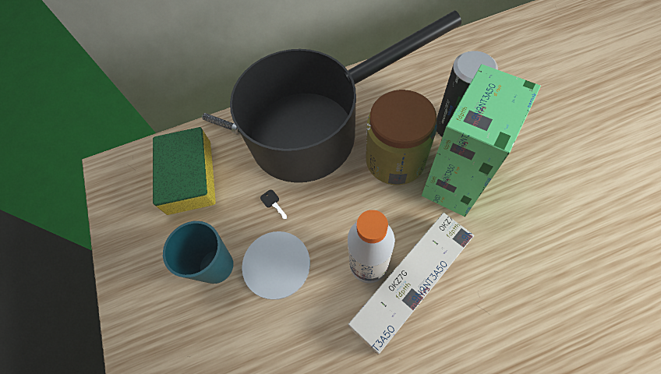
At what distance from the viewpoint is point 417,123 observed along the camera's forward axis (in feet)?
1.499

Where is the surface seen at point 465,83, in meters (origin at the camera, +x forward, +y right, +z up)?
(0.460, 0.163, 0.125)

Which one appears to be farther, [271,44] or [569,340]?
[271,44]

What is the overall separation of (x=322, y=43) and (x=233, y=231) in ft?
2.281

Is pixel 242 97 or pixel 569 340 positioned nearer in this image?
pixel 569 340

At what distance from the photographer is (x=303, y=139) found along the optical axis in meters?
0.587

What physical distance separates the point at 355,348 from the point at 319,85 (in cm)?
38.6

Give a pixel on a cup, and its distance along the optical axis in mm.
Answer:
(197, 253), 501 mm

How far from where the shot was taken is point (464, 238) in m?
0.470

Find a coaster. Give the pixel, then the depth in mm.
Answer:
(276, 265), 504 mm

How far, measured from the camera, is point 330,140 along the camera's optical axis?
18.99 inches

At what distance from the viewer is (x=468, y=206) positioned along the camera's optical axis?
19.34 inches

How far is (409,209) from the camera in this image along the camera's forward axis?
1.738 ft

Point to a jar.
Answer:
(400, 136)

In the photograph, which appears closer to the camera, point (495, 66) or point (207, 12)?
point (495, 66)

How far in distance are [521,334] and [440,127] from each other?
291 mm

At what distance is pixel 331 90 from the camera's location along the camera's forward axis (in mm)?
596

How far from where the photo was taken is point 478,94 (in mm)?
397

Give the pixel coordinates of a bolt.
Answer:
[220, 122]

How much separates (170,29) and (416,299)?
77.6 centimetres

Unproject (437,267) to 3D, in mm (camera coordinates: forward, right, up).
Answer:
(456, 128, -97)
